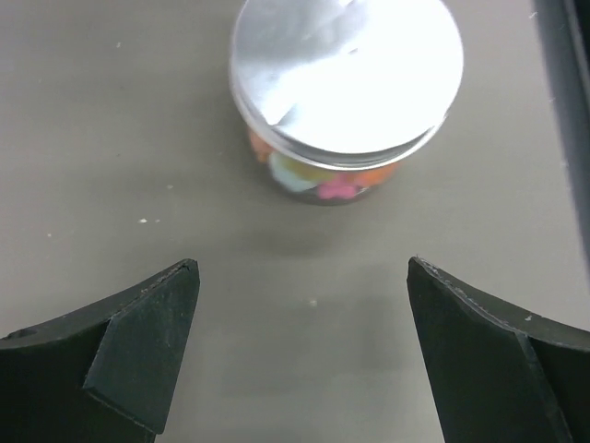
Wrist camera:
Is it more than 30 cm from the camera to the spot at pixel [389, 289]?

No.

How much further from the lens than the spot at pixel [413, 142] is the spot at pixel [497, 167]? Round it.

7 cm.

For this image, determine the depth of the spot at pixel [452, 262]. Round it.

18 cm.

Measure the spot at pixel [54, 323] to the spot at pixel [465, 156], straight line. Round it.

19 cm.

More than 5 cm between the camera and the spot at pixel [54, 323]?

Yes.

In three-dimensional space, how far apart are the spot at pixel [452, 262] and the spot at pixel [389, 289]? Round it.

4 cm.

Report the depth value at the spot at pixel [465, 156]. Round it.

19 cm.

